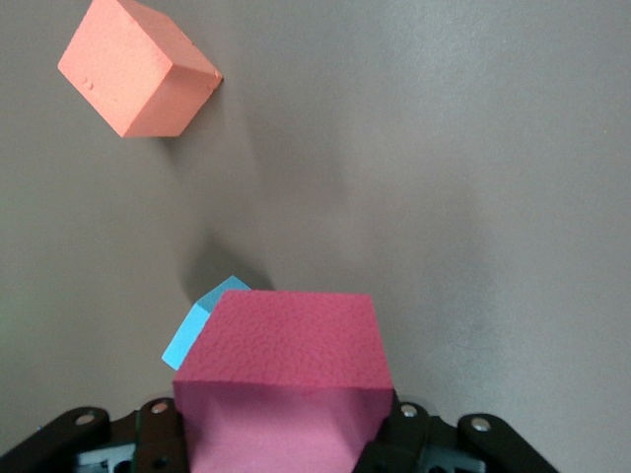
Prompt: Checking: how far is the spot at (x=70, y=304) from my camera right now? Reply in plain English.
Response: Its depth is about 37.4 cm.

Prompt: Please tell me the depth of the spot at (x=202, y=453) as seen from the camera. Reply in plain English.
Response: Around 11.2 cm.

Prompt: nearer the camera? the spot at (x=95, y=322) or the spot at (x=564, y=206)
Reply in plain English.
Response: The spot at (x=564, y=206) is in front.

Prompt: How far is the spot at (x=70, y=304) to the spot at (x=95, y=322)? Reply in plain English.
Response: Roughly 3.0 cm in a straight line.

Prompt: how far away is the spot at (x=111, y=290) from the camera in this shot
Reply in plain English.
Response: Depth: 35.6 cm.

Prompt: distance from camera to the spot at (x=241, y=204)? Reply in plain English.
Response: That's 29.8 cm.

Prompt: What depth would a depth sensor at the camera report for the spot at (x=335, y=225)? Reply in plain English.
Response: Depth: 28.5 cm.

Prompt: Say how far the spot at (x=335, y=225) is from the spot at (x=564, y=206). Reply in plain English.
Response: Estimated: 15.1 cm.

